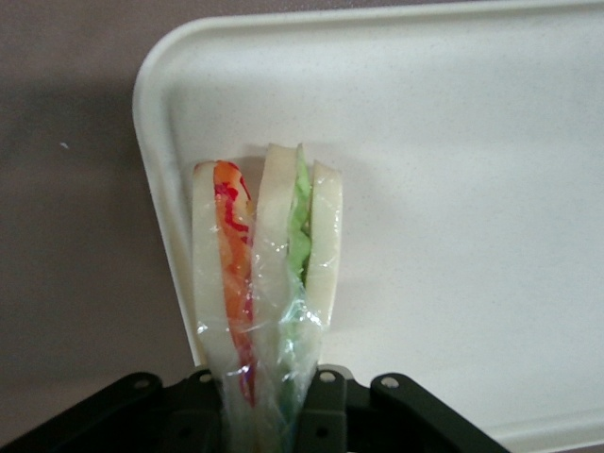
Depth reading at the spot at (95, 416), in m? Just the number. 0.098
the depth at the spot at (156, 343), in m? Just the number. 0.190
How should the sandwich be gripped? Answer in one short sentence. Hold it gently by its sides so the soft bread isn't squashed.
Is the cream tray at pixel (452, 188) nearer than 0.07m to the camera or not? no
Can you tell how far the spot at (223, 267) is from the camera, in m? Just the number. 0.116
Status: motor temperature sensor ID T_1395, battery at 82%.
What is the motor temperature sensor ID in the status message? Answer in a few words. It is T_1395.
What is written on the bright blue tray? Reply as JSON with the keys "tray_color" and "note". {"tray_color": "off-white", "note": "The tray is off-white, not bright blue, and no writing is visible on it."}
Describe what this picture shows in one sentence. A black gripper holds a sandwich in clear plastic wrap, with orange and green fillings, over an off-white tray on a brownish surface.
